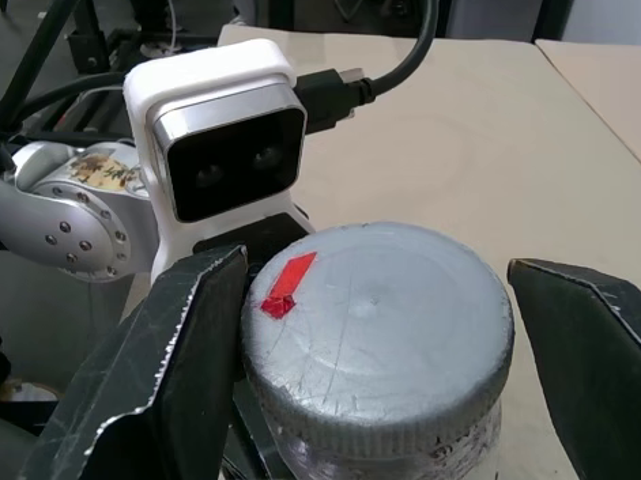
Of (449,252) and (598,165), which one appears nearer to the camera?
(449,252)

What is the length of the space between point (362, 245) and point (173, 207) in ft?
0.242

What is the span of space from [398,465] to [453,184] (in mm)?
356

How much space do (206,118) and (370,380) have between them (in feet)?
0.275

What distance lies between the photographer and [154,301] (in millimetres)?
75

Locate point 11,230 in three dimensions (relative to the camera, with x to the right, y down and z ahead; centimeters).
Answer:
(-14.3, -0.5, 25.1)

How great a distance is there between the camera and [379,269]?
97 millimetres

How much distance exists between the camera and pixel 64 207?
0.240 metres

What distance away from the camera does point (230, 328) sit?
92 mm

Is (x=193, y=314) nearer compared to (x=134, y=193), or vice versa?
(x=193, y=314)

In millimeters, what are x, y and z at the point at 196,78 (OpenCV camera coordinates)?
(-32, -42, 138)

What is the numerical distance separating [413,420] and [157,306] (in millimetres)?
39

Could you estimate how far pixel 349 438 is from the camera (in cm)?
7.9

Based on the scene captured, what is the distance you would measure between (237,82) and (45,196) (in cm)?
14.5

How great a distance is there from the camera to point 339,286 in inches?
3.71

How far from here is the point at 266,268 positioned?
0.102 m

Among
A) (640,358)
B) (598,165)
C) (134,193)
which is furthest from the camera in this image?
(598,165)

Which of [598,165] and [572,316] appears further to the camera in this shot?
[598,165]

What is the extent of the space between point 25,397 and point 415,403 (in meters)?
1.065

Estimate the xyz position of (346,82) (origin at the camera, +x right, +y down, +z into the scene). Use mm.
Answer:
(8, -51, 172)

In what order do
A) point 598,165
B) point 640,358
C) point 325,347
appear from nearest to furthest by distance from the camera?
point 640,358 → point 325,347 → point 598,165

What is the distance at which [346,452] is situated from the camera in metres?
0.081

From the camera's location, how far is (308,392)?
8.5cm
